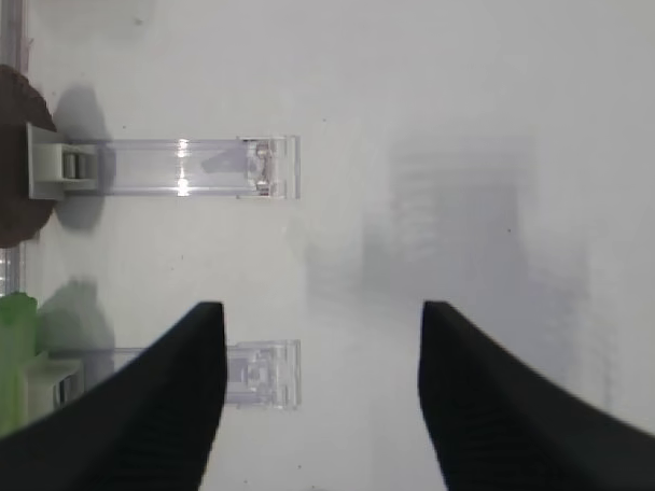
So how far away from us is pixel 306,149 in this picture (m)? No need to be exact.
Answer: Maybe 0.32 metres.
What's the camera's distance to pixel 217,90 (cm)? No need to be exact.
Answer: It's about 32 centimetres away.
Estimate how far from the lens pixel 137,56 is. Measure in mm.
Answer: I'd estimate 314 millimetres.
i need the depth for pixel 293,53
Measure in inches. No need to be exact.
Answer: Looks like 12 inches.
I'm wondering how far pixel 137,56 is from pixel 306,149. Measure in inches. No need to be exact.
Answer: I'd say 5 inches.
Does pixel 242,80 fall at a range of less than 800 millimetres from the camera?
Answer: Yes.
